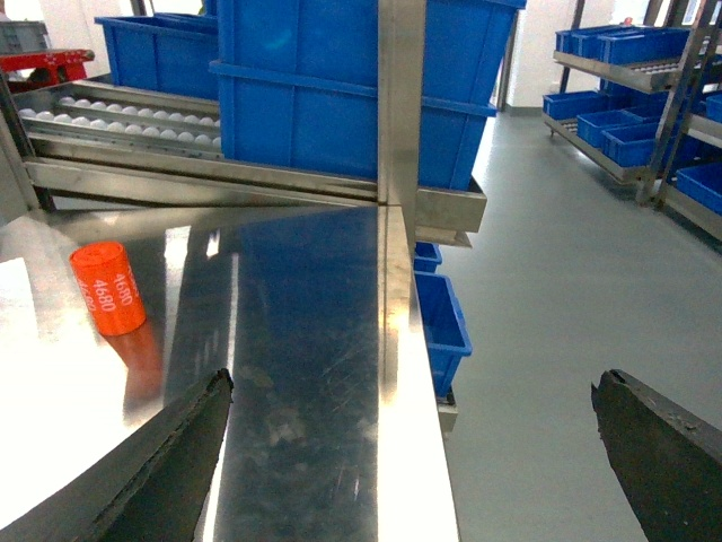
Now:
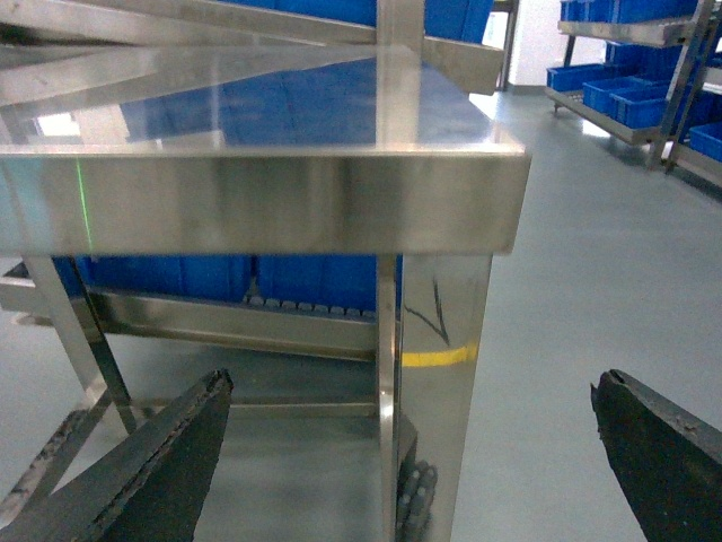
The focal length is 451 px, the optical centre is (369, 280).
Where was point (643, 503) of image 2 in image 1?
on the gripper
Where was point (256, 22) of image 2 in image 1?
[274, 180]
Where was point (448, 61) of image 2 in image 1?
[439, 206]
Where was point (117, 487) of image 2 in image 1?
on the gripper
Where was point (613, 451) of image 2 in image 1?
on the gripper
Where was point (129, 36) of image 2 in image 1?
[167, 196]
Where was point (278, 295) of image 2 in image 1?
hidden
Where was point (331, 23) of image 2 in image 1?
[338, 180]
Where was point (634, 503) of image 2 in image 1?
on the gripper
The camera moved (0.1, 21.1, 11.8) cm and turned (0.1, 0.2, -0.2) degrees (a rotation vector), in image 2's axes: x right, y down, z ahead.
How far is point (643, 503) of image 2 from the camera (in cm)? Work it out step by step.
In image 1: it moves with the camera, so can't triangulate
Depth by eye ~ 8.4 cm
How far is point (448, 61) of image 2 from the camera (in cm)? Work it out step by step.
In image 1: (439, 206)
Lens distortion: small
Without the rotation = (439, 206) rotated by (-0.1, -0.2, 0.2) degrees = (438, 207)
Disparity in y = 207 - 61 = 146 px
Pixels from centre = 207 - 280 = -73 px
Depth = (focal length * move down - pixels from centre * move ahead) / disparity = (451 * 21.1 - (-73) * 11.8) / 146 = (9516.1 - (-861.4)) / 146 = 10377.5 / 146 = 71.1 cm
